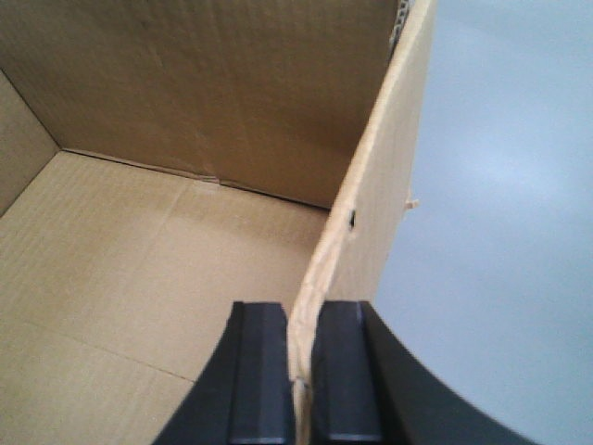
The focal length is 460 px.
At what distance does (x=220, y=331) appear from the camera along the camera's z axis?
30.3 centimetres

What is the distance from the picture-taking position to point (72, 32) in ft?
0.92

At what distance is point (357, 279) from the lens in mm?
159

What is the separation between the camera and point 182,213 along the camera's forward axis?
0.37 meters

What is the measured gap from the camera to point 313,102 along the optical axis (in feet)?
0.90

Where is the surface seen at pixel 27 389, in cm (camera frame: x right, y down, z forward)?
(-17.3, 11.9, 29.7)

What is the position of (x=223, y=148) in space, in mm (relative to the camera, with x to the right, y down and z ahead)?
(-54, -42, 338)

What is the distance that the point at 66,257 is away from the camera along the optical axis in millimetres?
352

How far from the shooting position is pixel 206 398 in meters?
0.08

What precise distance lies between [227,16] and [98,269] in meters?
0.21

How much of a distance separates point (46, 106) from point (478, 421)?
0.38 meters

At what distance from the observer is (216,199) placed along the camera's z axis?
0.37 m

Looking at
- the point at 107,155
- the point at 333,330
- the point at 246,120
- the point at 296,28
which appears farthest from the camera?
the point at 107,155

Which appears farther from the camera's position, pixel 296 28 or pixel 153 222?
pixel 153 222

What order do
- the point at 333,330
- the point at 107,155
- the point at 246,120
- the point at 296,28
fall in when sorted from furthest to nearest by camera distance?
the point at 107,155 > the point at 246,120 > the point at 296,28 > the point at 333,330

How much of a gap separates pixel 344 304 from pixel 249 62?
0.19 meters

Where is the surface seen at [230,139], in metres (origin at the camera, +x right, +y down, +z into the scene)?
(-0.047, -0.047, 0.326)

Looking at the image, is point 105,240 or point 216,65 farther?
point 105,240

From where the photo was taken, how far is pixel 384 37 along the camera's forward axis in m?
0.21

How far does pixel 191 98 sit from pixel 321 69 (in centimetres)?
9.9

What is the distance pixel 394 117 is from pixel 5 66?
12.47 inches

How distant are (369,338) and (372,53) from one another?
0.17 metres

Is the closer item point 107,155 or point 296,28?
point 296,28
